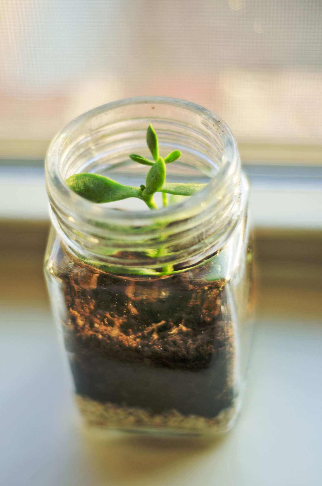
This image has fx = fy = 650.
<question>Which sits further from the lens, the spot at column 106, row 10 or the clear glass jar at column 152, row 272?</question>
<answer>The spot at column 106, row 10</answer>
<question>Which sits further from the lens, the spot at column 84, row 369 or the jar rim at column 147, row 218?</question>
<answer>The spot at column 84, row 369</answer>
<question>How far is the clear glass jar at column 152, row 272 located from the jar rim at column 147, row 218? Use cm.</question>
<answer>1.8 cm</answer>
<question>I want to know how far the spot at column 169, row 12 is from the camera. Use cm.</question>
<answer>21.0 cm</answer>
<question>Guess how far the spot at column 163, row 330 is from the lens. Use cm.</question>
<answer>15.7 cm</answer>
